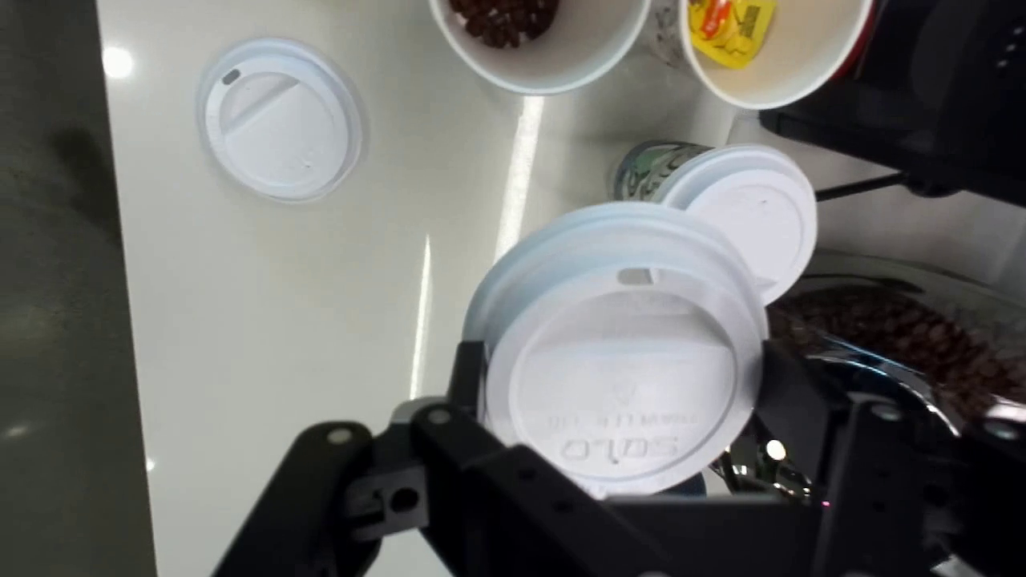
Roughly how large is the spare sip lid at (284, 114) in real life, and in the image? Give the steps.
Physical size ≈ 8.4 cm
Endpoints: (233, 177), (328, 62)
Size in the image = √((328 - 233)² + (177 - 62)²) = 149 px
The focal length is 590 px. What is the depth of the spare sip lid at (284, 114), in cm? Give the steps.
Depth = focal length × physical size / size in the image = 590 × 8.4 / 149 = 33.3 cm
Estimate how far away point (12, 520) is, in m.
1.49
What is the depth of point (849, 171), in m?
0.41
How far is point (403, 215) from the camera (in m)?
0.38
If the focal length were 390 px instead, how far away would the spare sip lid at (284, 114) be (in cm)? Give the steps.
Depth = focal length × physical size / size in the image = 390 × 8.4 / 149 = 22.0 cm
